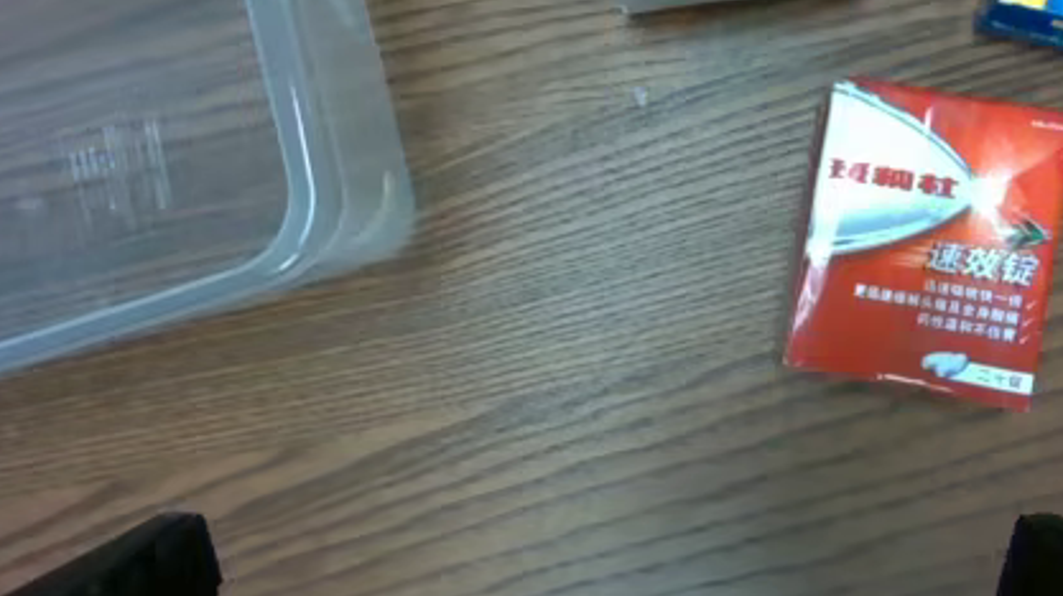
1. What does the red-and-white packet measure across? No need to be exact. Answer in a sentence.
I'd estimate 7 cm.
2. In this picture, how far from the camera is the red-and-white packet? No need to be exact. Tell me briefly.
Maybe 24 cm.
